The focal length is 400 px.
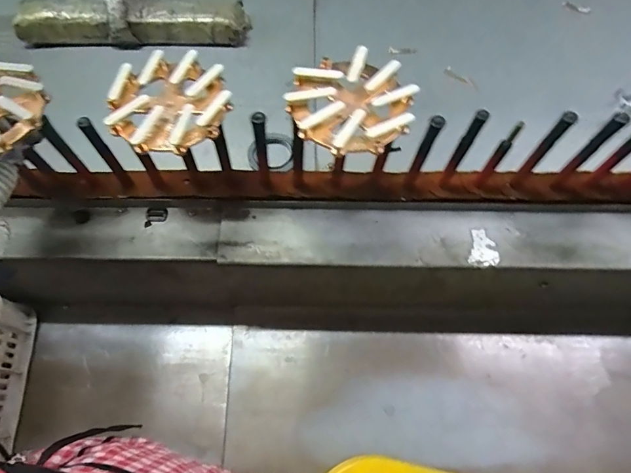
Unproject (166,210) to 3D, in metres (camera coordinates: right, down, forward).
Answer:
(-0.226, -0.039, 0.592)

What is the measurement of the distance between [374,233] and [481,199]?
16.0cm

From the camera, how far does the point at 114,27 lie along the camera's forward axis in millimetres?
730

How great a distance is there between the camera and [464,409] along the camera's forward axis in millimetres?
636

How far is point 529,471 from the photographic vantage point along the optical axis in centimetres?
60.9

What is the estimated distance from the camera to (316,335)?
0.69m

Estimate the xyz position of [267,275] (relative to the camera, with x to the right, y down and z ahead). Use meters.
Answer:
(-0.073, 0.058, 0.590)

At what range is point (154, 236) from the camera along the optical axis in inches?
22.58

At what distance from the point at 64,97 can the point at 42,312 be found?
0.50 meters

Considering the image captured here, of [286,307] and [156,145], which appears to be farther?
[286,307]

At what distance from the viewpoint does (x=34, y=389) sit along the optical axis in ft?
2.11

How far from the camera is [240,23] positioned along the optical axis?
74.9 centimetres

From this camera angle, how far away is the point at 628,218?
601 millimetres

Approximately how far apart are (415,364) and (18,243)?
650mm

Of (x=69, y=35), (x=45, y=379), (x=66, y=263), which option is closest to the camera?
(x=66, y=263)

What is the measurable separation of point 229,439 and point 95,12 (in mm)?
796

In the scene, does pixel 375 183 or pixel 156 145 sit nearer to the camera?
pixel 156 145

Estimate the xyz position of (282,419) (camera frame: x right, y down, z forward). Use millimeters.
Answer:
(-53, 291, 630)

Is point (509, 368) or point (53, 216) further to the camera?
point (509, 368)

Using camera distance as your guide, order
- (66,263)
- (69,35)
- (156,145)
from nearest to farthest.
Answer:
1. (156,145)
2. (66,263)
3. (69,35)

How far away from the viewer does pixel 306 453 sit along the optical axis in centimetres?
61.1

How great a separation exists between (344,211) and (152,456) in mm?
392

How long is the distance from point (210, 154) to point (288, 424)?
1.504ft
